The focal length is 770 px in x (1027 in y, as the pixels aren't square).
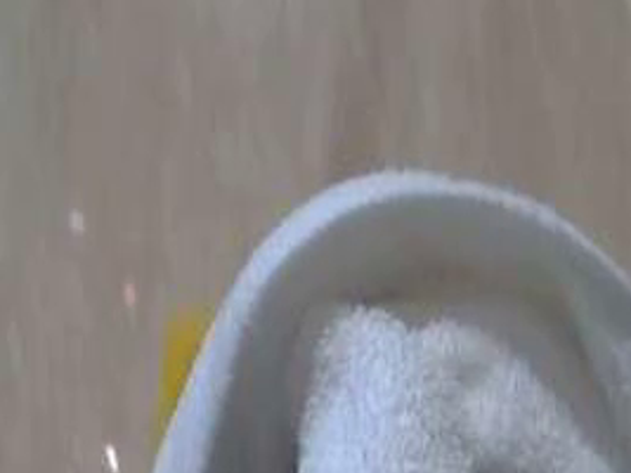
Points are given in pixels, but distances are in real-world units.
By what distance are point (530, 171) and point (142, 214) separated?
6.23 inches

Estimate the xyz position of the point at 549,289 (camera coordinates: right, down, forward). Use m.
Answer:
(0.056, 0.009, 0.181)

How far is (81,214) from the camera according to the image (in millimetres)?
308

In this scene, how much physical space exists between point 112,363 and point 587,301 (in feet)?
0.614

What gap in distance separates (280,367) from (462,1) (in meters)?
0.193

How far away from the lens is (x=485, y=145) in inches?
12.52

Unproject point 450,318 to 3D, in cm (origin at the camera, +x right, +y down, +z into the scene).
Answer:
(3.3, 1.5, 18.3)

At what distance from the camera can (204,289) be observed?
303 millimetres

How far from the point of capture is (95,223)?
1.010 feet

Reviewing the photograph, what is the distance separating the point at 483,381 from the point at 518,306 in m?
0.018

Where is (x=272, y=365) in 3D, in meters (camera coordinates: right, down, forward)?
(-0.010, 0.023, 0.181)

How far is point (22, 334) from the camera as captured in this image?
11.77 inches

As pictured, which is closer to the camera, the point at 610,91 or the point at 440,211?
the point at 440,211

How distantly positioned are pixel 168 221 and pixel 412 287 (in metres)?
0.149

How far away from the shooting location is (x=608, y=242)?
1.014 ft

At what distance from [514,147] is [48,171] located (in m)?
0.190

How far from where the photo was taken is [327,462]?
0.540 feet

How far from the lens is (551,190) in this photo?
0.314m

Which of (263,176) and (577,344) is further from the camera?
(263,176)

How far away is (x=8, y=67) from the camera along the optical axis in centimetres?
32.0
